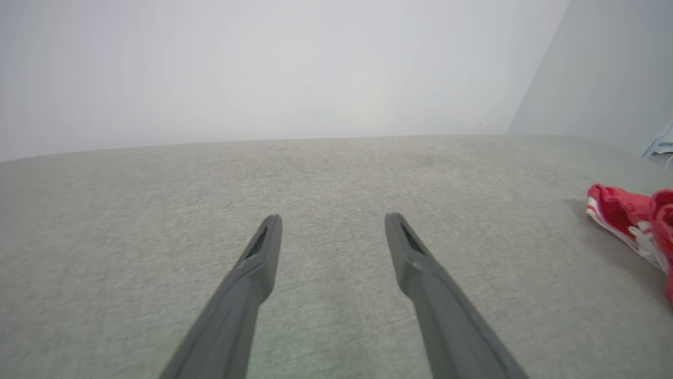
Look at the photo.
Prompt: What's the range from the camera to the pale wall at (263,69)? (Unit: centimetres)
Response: about 45.7 centimetres

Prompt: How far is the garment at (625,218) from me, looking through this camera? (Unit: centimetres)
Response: about 21.0 centimetres

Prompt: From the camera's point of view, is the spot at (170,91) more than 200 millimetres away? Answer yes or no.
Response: yes

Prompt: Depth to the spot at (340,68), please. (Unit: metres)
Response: about 0.495 metres

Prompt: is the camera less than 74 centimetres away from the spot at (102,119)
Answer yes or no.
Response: yes

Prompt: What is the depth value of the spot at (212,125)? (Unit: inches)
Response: about 19.1 inches

